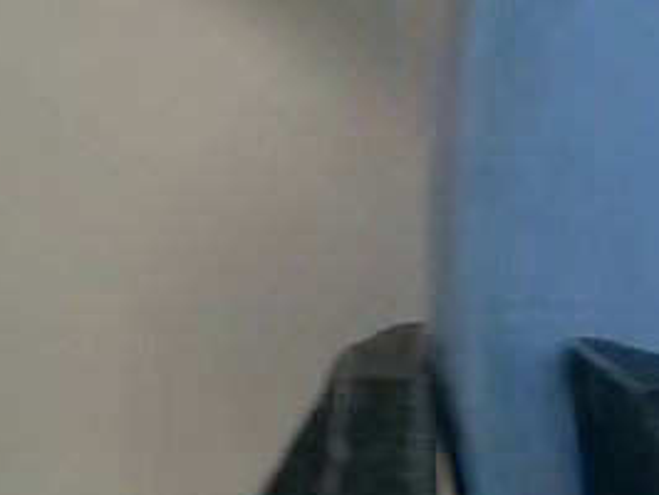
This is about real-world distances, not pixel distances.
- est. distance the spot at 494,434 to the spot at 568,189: 1 inch
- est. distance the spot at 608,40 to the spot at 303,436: 2 inches
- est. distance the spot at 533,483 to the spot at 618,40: 2 inches
